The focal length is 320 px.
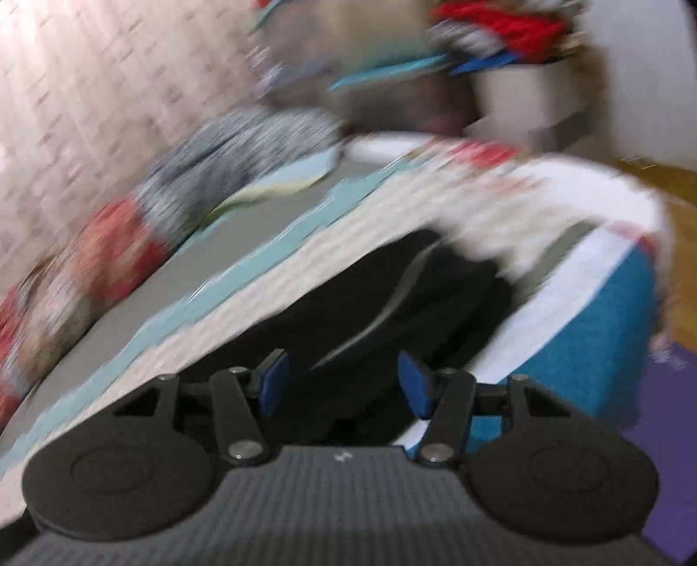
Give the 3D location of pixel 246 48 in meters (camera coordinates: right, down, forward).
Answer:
(-0.435, -1.034, 1.111)

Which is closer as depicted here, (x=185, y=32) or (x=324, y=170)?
(x=324, y=170)

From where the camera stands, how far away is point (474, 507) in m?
0.040

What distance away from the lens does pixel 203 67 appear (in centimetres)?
107.5

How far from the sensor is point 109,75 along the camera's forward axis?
87.1cm

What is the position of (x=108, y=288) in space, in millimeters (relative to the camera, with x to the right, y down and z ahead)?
(-579, 15, 643)

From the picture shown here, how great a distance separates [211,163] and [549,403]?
2.787 ft

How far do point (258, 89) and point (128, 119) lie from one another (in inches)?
23.33

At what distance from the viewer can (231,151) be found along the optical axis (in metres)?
0.754

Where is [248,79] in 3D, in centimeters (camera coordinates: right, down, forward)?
(-42.5, -89.6, 119.1)

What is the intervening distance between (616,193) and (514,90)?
257 millimetres

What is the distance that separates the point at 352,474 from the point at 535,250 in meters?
0.281

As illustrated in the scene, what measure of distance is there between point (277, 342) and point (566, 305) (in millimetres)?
245

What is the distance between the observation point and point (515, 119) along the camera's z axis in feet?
1.484

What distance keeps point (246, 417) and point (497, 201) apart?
0.362 metres

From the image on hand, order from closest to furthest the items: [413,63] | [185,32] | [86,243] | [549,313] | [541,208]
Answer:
[549,313]
[541,208]
[413,63]
[86,243]
[185,32]

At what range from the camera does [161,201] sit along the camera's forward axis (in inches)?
27.65

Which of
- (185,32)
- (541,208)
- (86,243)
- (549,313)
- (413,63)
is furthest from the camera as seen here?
(185,32)

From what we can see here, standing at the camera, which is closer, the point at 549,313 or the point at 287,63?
the point at 549,313

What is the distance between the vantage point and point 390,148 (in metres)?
0.621

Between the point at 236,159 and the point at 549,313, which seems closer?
the point at 549,313

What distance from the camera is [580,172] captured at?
32.6cm

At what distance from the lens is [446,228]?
34.2 centimetres
